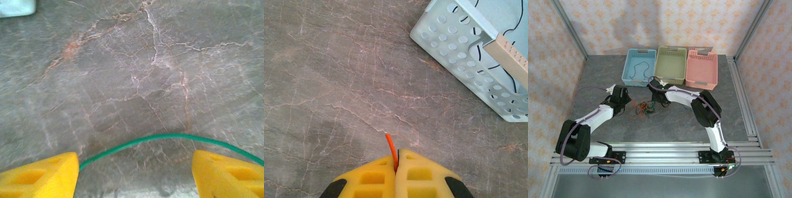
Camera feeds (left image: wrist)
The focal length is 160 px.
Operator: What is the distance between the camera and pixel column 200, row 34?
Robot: 10.9 centimeters.
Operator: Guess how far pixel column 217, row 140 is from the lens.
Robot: 10.9 centimeters.
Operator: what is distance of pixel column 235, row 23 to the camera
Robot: 10.7 centimeters.
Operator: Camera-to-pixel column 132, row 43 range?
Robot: 11.4 centimeters.
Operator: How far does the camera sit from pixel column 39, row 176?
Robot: 7.2 centimeters.
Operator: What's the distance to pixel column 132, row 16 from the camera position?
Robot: 11.4 centimeters.
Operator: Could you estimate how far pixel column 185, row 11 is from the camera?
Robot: 11.0 centimeters.
